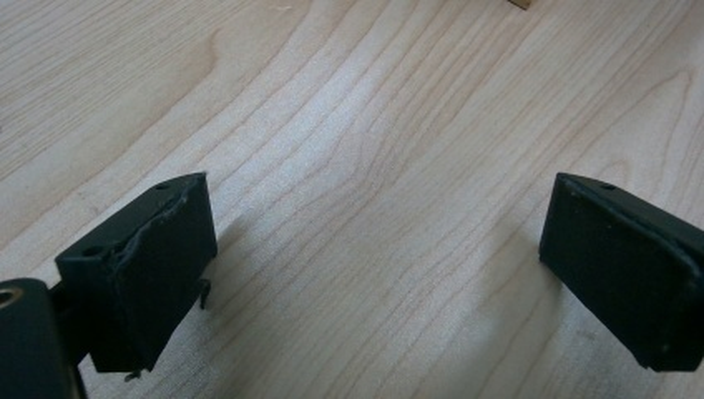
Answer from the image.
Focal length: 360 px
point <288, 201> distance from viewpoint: 10.3cm
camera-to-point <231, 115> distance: 11.4cm
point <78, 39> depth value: 12.7cm
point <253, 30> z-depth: 12.9cm
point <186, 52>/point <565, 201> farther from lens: point <186, 52>
